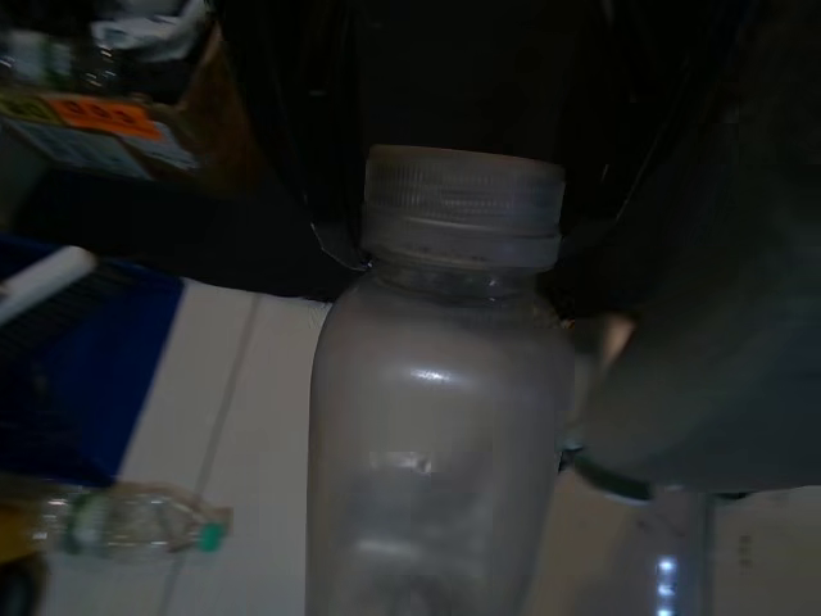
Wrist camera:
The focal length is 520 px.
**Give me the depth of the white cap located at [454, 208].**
3.2 in

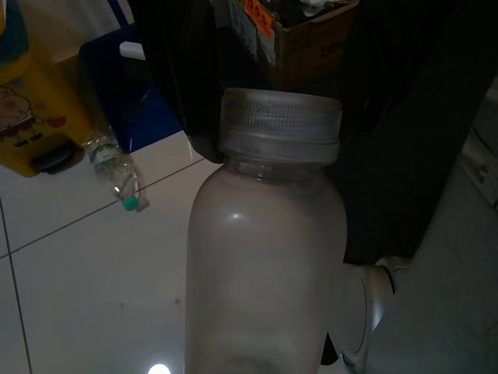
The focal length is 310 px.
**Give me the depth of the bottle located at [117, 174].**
22.7 in

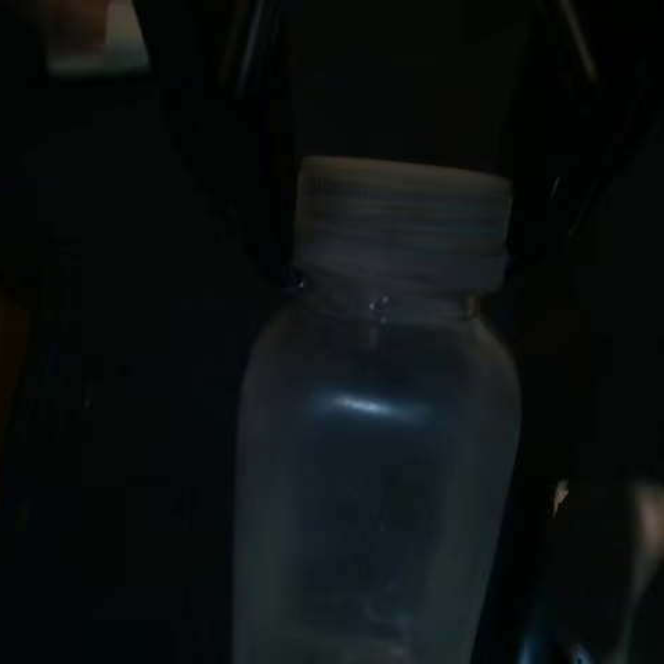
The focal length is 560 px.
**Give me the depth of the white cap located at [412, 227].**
3.1 in

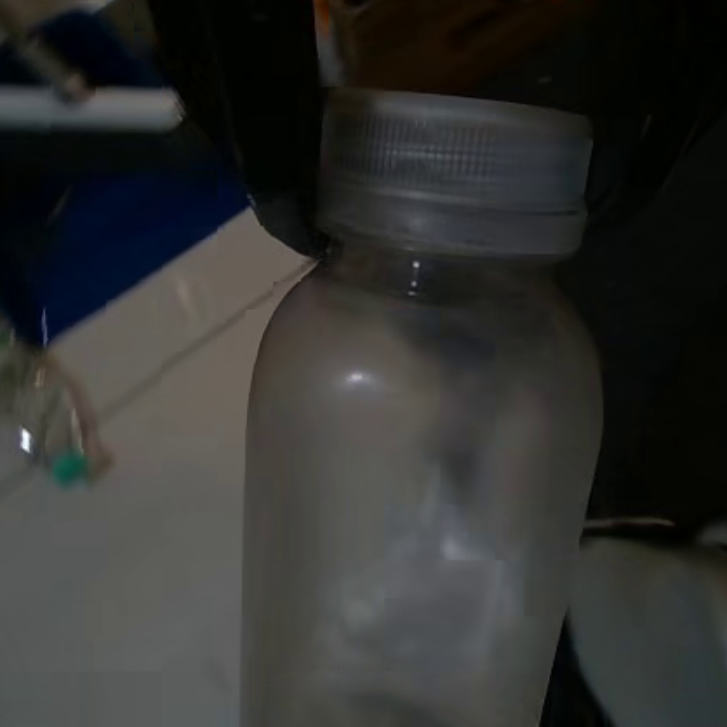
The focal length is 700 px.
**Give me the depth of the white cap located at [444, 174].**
3.1 in

